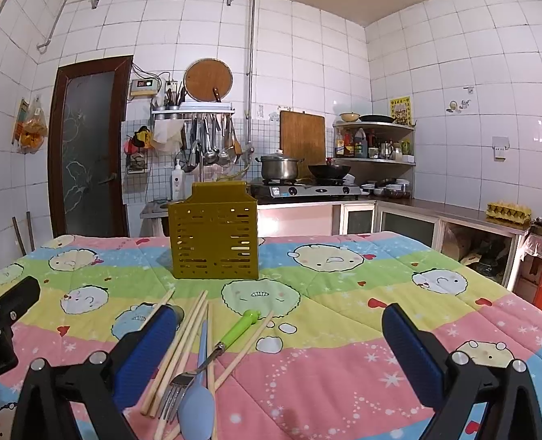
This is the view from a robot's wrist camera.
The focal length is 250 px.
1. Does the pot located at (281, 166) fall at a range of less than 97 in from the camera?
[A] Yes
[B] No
[A] Yes
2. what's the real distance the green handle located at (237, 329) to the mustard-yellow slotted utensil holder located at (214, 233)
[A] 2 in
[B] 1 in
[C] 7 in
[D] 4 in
[C] 7 in
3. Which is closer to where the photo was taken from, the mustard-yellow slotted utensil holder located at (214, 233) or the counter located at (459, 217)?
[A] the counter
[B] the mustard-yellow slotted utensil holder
[B] the mustard-yellow slotted utensil holder
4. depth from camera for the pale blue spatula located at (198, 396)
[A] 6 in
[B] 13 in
[A] 6 in
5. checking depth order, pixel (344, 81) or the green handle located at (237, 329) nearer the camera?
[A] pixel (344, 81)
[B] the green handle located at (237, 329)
[B] the green handle located at (237, 329)
